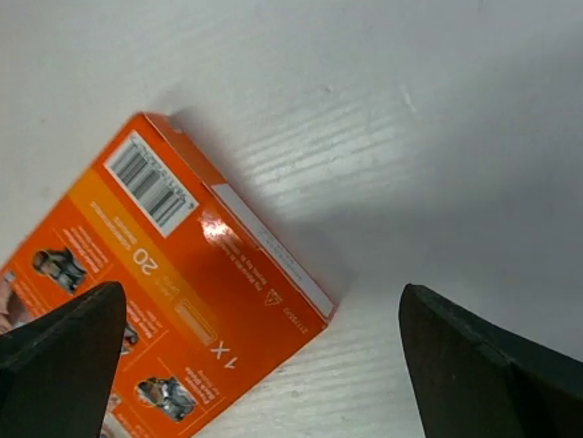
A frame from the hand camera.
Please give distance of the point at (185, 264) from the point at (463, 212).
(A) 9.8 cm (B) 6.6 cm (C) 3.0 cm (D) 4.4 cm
A
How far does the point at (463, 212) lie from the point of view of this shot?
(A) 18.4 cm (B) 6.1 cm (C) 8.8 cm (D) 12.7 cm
A
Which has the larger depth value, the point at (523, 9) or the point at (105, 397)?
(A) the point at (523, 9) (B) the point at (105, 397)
A
